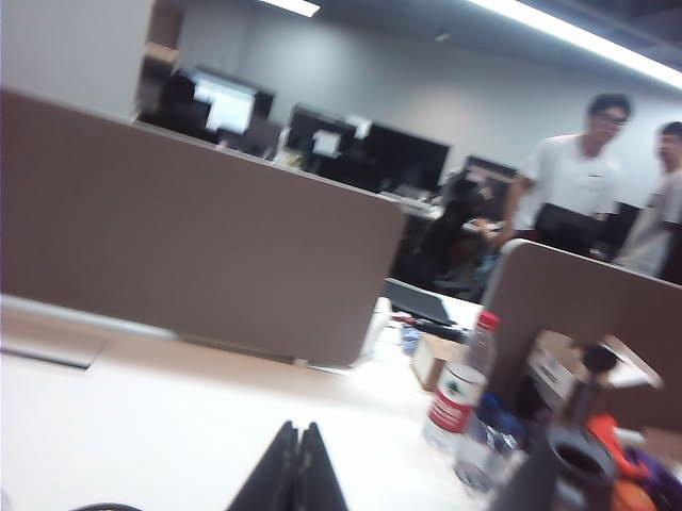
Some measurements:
* **the point at (x=190, y=247) depth estimate:** 780 millimeters
* **the point at (x=226, y=115) vs the point at (x=32, y=225) depth delta:** 3249 millimeters
* **the point at (x=379, y=29) depth from viewpoint:** 5245 millimeters
* **the point at (x=134, y=233) vs the point at (x=149, y=439) closest:** the point at (x=149, y=439)
* **the point at (x=404, y=414) z-depth:** 847 millimeters
